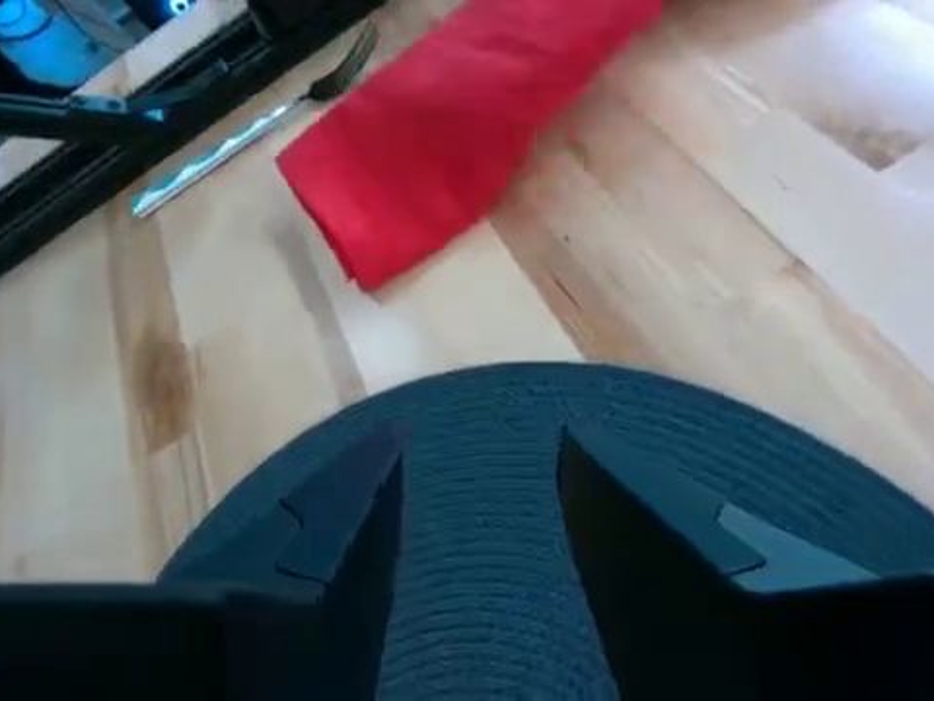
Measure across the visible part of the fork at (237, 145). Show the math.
True span: about 20.1 cm
Endpoints: (142, 217), (376, 42)
Span in pixels = sqrt((376 - 142)^2 + (217 - 42)^2) = 292 px
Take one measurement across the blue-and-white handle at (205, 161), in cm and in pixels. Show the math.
True span: about 13.9 cm
Endpoints: (133, 211), (297, 99)
Span in pixels = sqrt((297 - 133)^2 + (211 - 99)^2) = 199 px
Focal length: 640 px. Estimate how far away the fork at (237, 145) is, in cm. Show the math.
Depth = focal length * true span / span in pixels = 640 * 20.1 / 292 = 44.1 cm
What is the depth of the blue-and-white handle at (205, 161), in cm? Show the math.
Depth = focal length * true span / span in pixels = 640 * 13.9 / 199 = 44.7 cm
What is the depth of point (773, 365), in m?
0.237
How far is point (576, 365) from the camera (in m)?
0.266
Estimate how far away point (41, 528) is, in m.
0.346
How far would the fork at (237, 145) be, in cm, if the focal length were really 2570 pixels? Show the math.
Depth = focal length * true span / span in pixels = 2570 * 20.1 / 292 = 176.9 cm
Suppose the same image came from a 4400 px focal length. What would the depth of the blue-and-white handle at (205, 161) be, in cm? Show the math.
Depth = focal length * true span / span in pixels = 4400 * 13.9 / 199 = 307.3 cm
